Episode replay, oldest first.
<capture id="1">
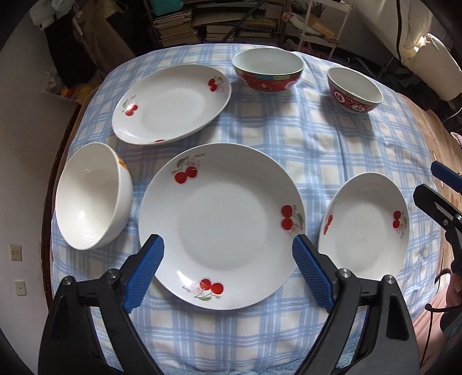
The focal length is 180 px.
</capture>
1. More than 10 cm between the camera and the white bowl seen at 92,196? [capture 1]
Yes.
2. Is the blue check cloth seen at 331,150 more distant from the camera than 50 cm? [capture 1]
No.
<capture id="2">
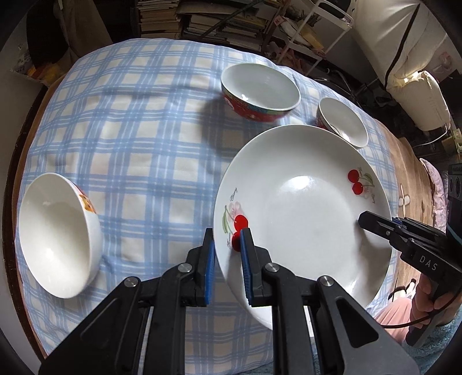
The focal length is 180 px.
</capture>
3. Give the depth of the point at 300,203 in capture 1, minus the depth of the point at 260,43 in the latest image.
-54.3 cm.
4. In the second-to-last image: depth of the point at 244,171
21.1 cm.
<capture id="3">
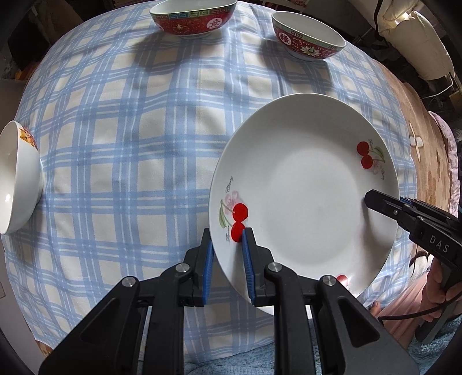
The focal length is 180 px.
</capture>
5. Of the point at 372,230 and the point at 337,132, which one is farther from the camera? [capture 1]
The point at 337,132.
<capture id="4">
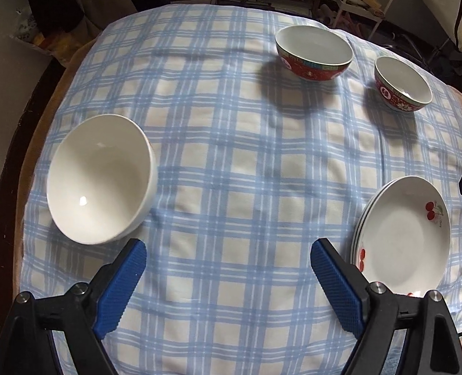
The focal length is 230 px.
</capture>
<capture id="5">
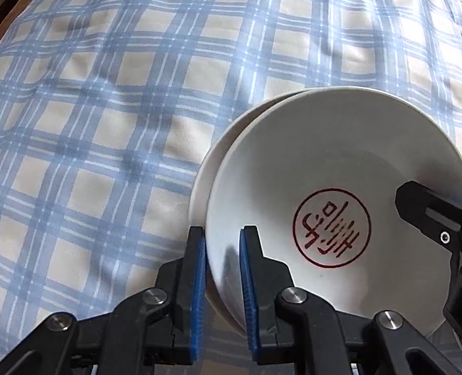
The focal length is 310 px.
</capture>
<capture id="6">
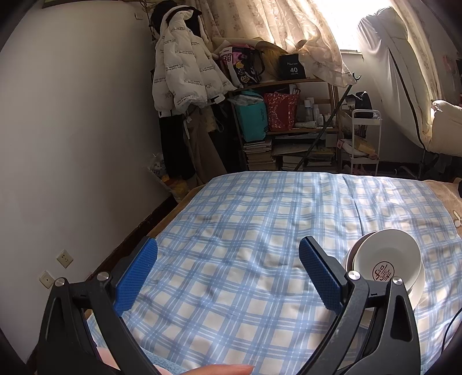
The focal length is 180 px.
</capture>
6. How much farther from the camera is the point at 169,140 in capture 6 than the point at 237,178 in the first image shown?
86.6 cm.
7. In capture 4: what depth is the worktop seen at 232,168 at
25.8 cm.
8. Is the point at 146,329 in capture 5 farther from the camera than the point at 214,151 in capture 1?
No.
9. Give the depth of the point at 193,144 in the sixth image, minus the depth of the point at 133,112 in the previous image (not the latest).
93.1 cm.
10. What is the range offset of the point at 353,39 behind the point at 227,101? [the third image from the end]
6.0 cm.
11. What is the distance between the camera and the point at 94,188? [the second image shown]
17.7 cm.
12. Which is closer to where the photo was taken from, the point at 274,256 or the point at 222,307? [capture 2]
The point at 274,256.
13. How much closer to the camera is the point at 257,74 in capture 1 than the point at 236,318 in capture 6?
3.4 cm.
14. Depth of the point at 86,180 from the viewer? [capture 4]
23.3 cm.
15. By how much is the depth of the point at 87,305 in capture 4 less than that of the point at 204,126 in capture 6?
107.9 cm.
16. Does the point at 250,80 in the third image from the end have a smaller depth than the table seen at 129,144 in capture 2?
No.
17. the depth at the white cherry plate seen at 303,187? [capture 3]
14.3 cm.
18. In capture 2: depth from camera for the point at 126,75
21.9 cm.
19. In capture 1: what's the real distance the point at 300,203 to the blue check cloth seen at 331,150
11.7 cm.
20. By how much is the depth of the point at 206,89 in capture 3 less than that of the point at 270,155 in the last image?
101.0 cm.
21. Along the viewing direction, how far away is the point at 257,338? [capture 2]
19.8 cm.
